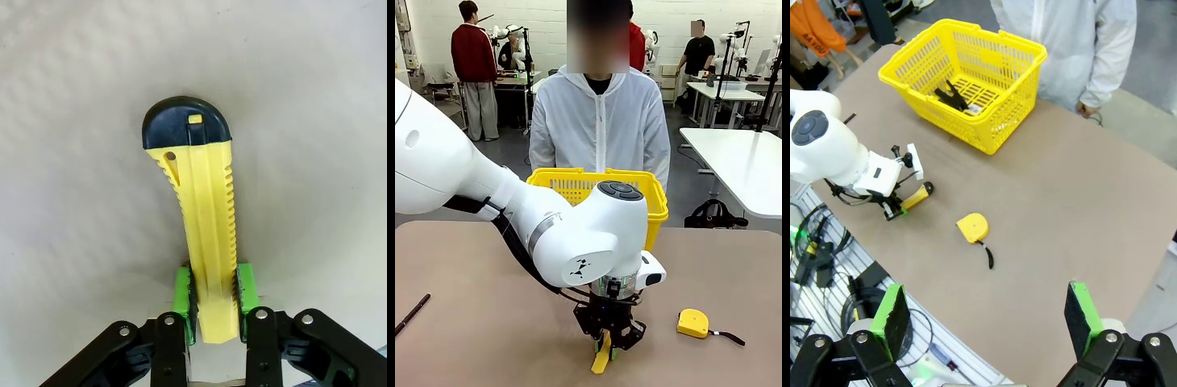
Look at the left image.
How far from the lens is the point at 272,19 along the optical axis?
111 mm

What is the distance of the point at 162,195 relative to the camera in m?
0.142

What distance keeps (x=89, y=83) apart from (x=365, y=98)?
0.132 metres

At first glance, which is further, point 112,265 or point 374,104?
point 112,265

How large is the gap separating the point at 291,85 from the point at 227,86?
0.095ft

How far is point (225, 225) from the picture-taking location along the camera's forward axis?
12.6 centimetres

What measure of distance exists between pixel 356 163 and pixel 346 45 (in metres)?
0.059

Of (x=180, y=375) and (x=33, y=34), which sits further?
(x=33, y=34)

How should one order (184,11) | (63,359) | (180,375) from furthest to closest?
(63,359) → (184,11) → (180,375)

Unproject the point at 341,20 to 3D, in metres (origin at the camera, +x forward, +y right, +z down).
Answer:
(0.107, 0.069, -0.081)

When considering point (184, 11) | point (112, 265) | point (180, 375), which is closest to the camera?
point (180, 375)

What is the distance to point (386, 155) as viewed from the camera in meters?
0.128

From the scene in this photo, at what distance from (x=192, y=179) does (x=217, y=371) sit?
15.5cm

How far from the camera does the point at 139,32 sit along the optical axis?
11.6 cm

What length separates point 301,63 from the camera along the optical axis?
0.383 ft

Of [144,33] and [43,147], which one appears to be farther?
[43,147]

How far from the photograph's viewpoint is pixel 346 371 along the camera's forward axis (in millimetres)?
71

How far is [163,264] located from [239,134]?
0.261ft

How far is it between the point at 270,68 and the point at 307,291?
0.125 metres

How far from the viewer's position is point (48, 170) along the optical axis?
14.1 centimetres

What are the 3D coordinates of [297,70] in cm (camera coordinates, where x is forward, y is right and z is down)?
(11.8, 4.7, -5.5)

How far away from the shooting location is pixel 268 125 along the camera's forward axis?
128 mm

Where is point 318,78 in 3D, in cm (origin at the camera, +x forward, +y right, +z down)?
(11.8, 5.7, -5.3)
